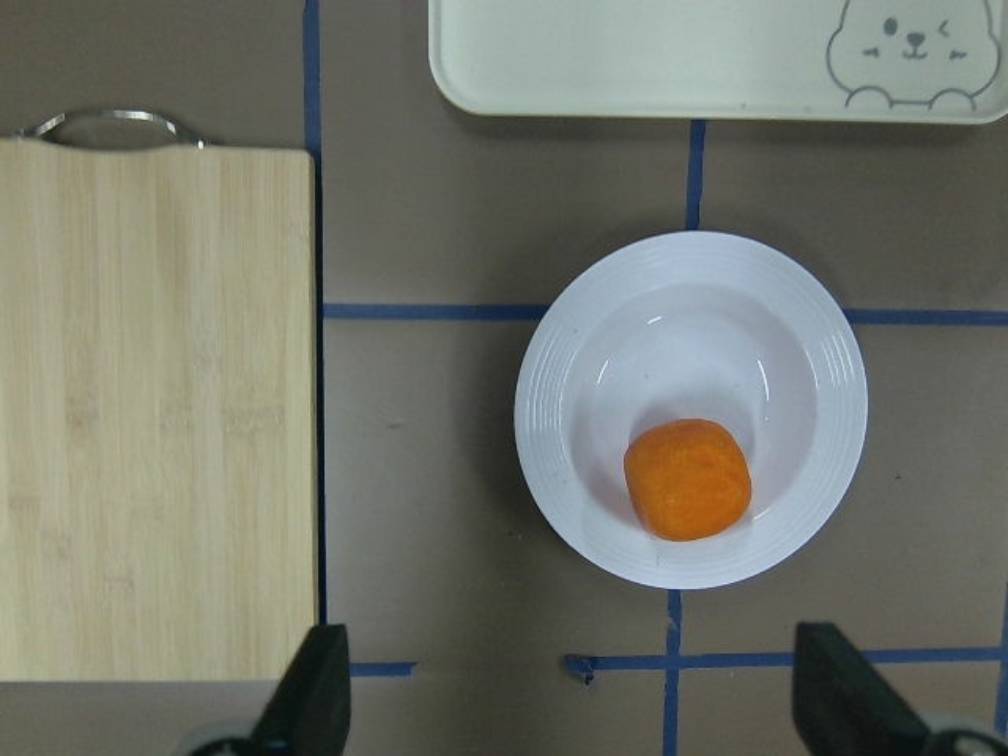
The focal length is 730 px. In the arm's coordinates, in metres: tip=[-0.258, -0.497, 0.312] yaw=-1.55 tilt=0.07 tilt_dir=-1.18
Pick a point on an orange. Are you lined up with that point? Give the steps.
Orange: at (684, 465)
Where the gripper would land: (500, 425)
Gap right in the picture: about 0.103 m
Gap up in the picture: about -0.017 m
Picture right, in the arm's axes = (cos(yaw), sin(yaw)) = (cos(-1.55), sin(-1.55)) = (0.021, -1.000)
Picture up, in the arm's axes = (-sin(yaw), cos(yaw)) = (1.000, 0.021)
Move = gap right * picture right + gap up * picture up = 0.103 * (0.021, -1.000) + (-0.017) * (1.000, 0.021) = (-0.015, -0.103) m
Target = tip + move = (-0.258, -0.497) + (-0.015, -0.103) = (-0.273, -0.600) m
Distance to move = sqrt((-0.015)^2 + (-0.103)^2) = 0.104 m
Lined up (within 0.02 m)? 0.104 >= 0.02, so no
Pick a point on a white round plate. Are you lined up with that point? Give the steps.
White round plate: at (695, 323)
Where the gripper would land: (500, 425)
Gap right in the picture: about 0.125 m
Gap up in the picture: about 0.064 m
Picture right, in the arm's axes = (cos(yaw), sin(yaw)) = (cos(-1.55), sin(-1.55)) = (0.021, -1.000)
Picture up, in the arm's axes = (-sin(yaw), cos(yaw)) = (1.000, 0.021)
Move = gap right * picture right + gap up * picture up = 0.125 * (0.021, -1.000) + 0.064 * (1.000, 0.021) = (0.067, -0.124) m
Target = tip + move = (-0.258, -0.497) + (0.067, -0.124) = (-0.191, -0.621) m
Distance to move = sqrt(0.067^2 + (-0.124)^2) = 0.141 m
Lined up (within 0.02 m)? 0.141 >= 0.02, so no
